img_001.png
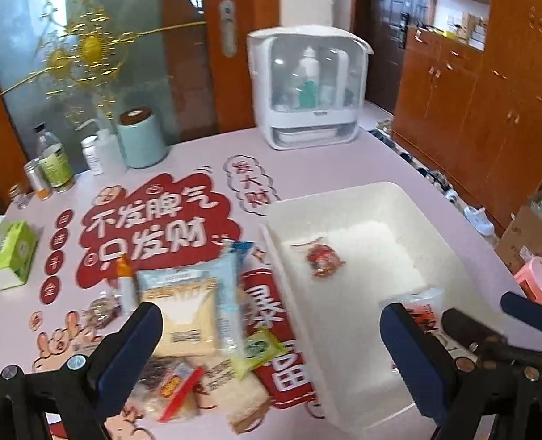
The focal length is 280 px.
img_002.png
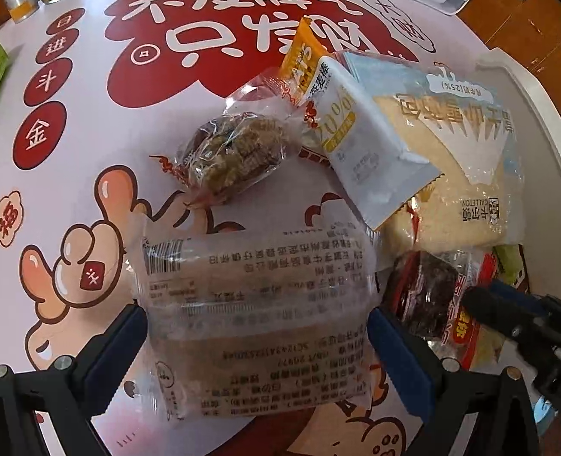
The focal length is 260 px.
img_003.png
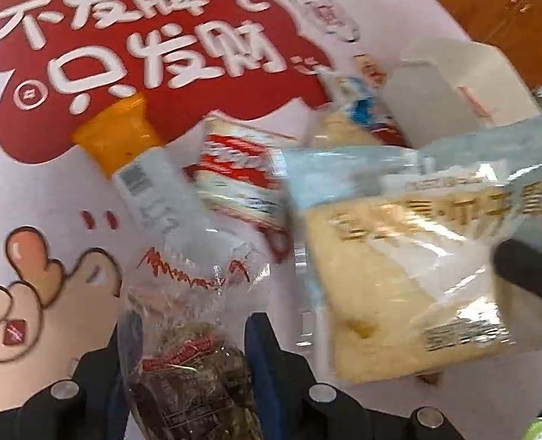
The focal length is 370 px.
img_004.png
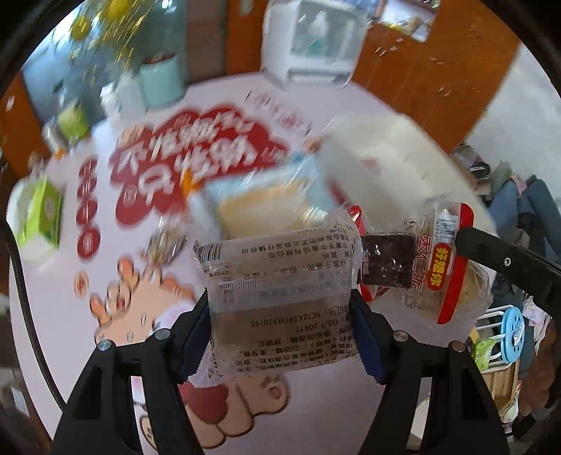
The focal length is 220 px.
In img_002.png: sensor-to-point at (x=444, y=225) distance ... 13.0 cm.
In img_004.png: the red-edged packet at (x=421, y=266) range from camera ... 12.5 cm.
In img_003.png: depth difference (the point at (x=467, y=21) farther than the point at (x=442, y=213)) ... 137.2 cm.
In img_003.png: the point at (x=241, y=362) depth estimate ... 10.0 cm.
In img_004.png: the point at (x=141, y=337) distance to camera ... 20.3 cm.
